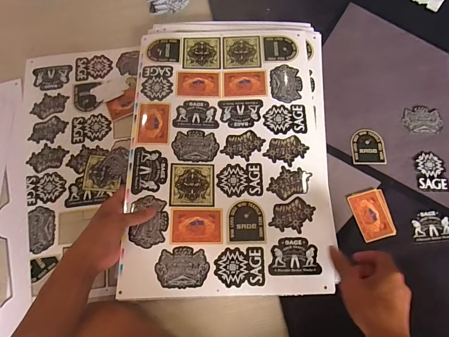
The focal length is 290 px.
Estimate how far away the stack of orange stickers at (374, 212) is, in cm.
50.6
